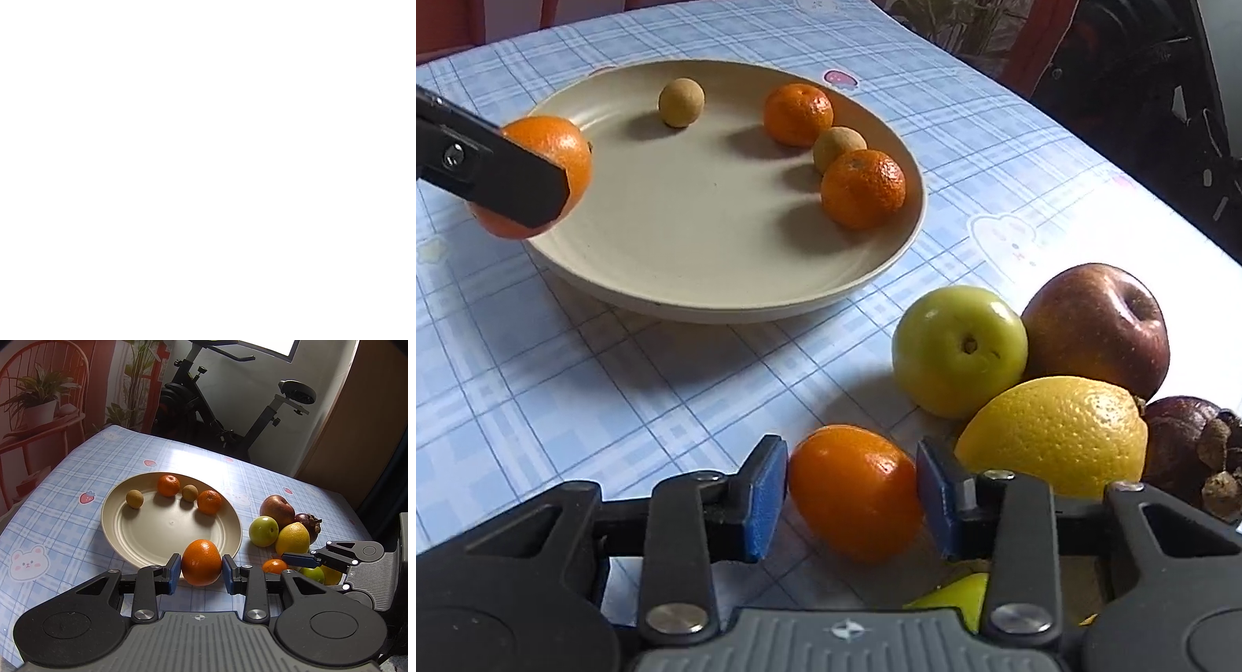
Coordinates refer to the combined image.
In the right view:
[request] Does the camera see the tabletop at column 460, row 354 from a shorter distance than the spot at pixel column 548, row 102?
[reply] yep
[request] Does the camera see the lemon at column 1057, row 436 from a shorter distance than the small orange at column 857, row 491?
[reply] nope
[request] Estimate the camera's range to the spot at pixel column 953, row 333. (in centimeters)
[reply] The camera is separated from the spot at pixel column 953, row 333 by 18.8 centimeters.
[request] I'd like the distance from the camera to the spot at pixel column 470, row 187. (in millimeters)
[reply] From the viewpoint of this photo, the spot at pixel column 470, row 187 is 117 millimeters away.
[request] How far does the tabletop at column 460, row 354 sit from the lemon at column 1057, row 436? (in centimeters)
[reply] The straight-line distance between the lemon at column 1057, row 436 and the tabletop at column 460, row 354 is 20.3 centimeters.
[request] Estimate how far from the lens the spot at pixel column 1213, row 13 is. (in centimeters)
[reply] The depth of the spot at pixel column 1213, row 13 is 95.0 centimeters.
